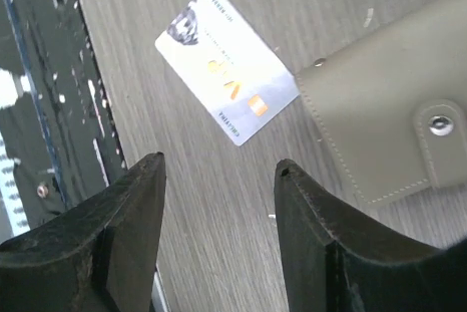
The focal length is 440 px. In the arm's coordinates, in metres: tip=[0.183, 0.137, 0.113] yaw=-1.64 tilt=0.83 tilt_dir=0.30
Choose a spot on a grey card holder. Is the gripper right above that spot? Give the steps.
Grey card holder: pixel (448, 90)
Going straight down, the gripper lands at: (289, 127)
Gap right in the picture ~ 0.080 m
Gap up in the picture ~ 0.023 m
Picture right, in the arm's axes = (cos(yaw), sin(yaw)) = (cos(-1.64), sin(-1.64)) = (-0.069, -0.998)
Picture up, in the arm's axes = (-sin(yaw), cos(yaw)) = (0.998, -0.069)
Move = gap right * picture right + gap up * picture up = 0.080 * (-0.069, -0.998) + 0.023 * (0.998, -0.069) = (0.017, -0.081) m
New position = tip + move = (0.183, 0.137) + (0.017, -0.081) = (0.200, 0.056) m
Distance to move = sqrt(0.017**2 + (-0.081)**2) = 0.083 m
Lined up (within 0.02 m)? 0.083 >= 0.02, so no
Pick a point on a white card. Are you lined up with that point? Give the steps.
White card: pixel (236, 75)
Going straight down, the gripper lands at: (289, 127)
Gap right in the picture ~ -0.032 m
Gap up in the picture ~ 0.029 m
Picture right, in the arm's axes = (cos(yaw), sin(yaw)) = (cos(-1.64), sin(-1.64)) = (-0.069, -0.998)
Picture up, in the arm's axes = (-sin(yaw), cos(yaw)) = (0.998, -0.069)
Move = gap right * picture right + gap up * picture up = -0.032 * (-0.069, -0.998) + 0.029 * (0.998, -0.069) = (0.031, 0.030) m
New position = tip + move = (0.183, 0.137) + (0.031, 0.030) = (0.214, 0.167) m
Distance to move = sqrt(0.031**2 + 0.030**2) = 0.043 m
Lined up (within 0.02 m)? 0.043 >= 0.02, so no
